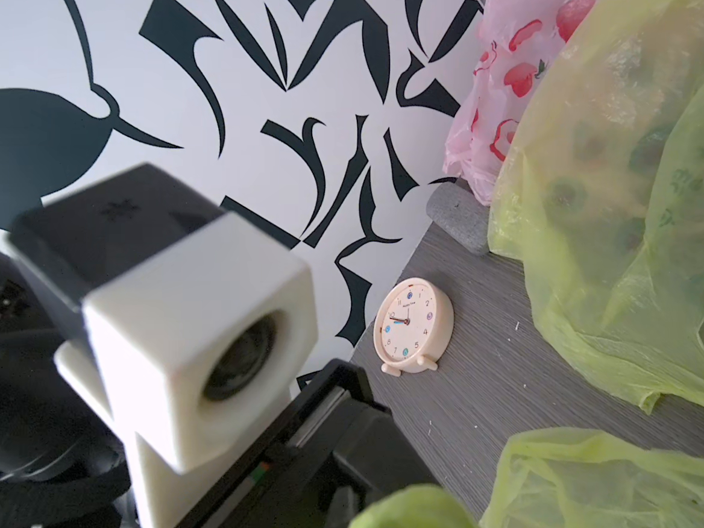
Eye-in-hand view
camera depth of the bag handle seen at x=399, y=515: 0.078 meters.
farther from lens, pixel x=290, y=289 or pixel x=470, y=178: Pixel x=470, y=178.
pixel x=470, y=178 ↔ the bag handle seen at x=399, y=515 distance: 0.543 meters.
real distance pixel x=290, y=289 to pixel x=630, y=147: 0.472 meters.
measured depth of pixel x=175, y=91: 0.536 meters.
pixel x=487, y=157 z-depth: 0.535 meters.
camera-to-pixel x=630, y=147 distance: 0.411 meters.
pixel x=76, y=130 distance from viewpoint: 0.509 meters.
